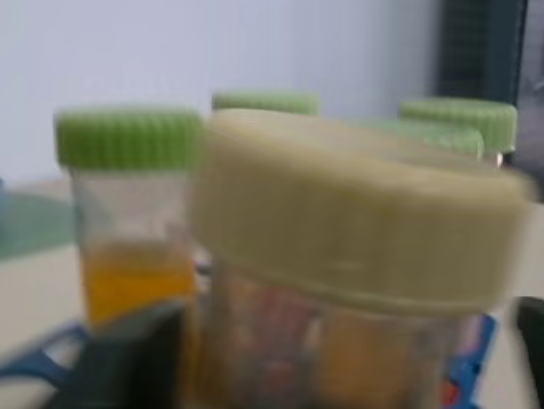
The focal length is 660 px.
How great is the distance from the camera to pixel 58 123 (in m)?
0.150

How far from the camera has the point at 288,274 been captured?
66 millimetres

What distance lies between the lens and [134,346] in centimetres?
7.8

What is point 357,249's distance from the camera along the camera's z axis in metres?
0.063

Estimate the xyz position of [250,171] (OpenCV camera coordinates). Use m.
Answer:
(-0.002, -0.003, 0.067)

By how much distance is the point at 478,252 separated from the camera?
0.065 metres

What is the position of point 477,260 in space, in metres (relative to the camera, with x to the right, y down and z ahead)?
(0.021, 0.006, 0.065)

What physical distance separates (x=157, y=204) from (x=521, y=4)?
103.1 cm

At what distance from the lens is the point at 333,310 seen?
0.066m

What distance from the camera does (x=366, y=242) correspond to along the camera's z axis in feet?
0.204

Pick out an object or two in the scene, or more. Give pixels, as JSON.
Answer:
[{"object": "brown tube", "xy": [331, 408]}]

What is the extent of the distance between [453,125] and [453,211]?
130 mm

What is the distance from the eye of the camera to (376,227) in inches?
2.44

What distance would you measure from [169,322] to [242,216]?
0.027 m
